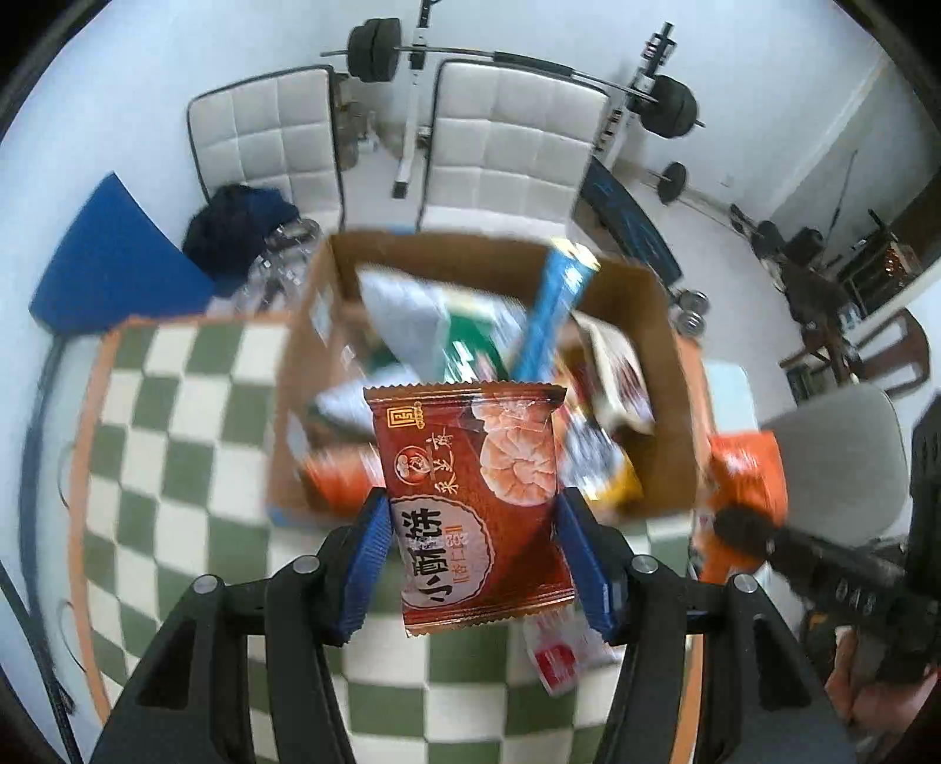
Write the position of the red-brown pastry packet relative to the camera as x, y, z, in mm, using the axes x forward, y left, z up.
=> (109, 1, -32)
